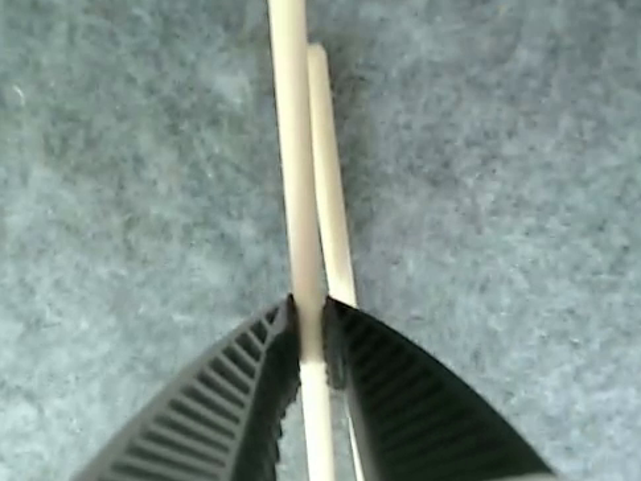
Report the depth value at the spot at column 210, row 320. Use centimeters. 14.6 centimeters
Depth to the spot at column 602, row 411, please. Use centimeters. 15.3 centimeters
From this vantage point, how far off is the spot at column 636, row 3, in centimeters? 12.1 centimeters
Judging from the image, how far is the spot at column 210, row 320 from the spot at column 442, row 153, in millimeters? 68 millimeters
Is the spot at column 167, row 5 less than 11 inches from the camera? Yes
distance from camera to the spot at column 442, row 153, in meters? 0.132 meters
